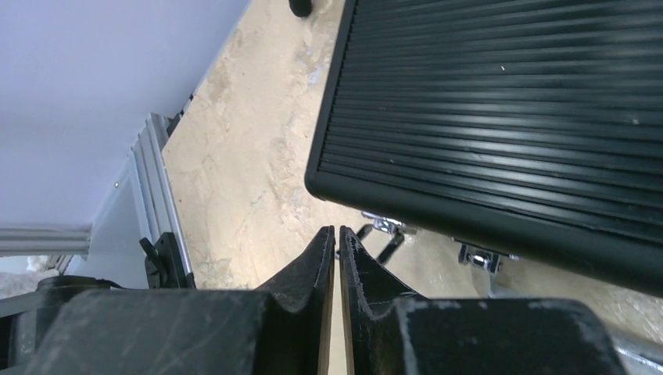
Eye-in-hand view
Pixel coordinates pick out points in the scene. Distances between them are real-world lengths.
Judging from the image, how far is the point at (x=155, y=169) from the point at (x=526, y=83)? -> 48 centimetres
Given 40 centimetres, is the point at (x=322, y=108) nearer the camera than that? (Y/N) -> Y
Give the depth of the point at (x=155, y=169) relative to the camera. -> 48 centimetres
